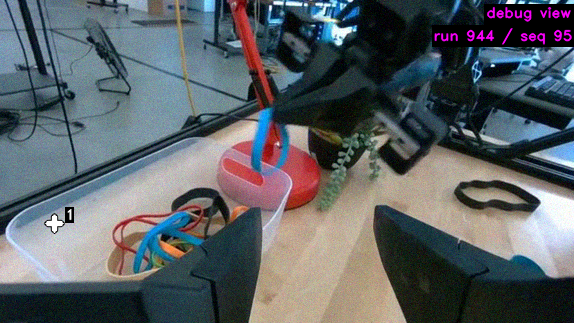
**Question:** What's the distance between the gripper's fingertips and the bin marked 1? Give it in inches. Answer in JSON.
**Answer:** {"answer_in": 12.8}

